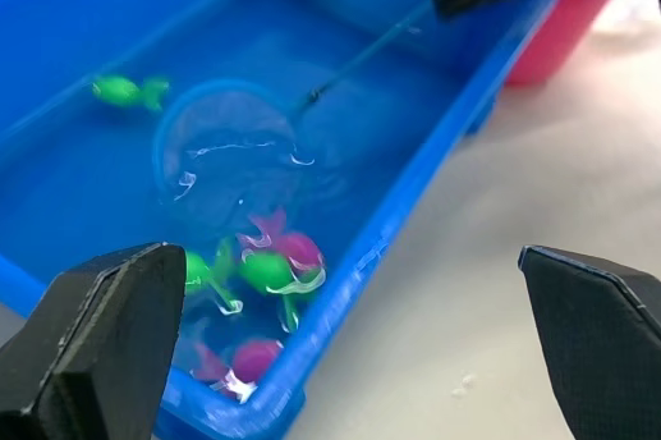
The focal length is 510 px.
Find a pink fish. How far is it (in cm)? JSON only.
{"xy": [292, 244], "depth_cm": 21.6}
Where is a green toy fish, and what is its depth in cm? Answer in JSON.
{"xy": [118, 91], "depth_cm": 24.3}
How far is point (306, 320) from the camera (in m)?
0.147
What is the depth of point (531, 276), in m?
0.096
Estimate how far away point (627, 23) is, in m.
0.422
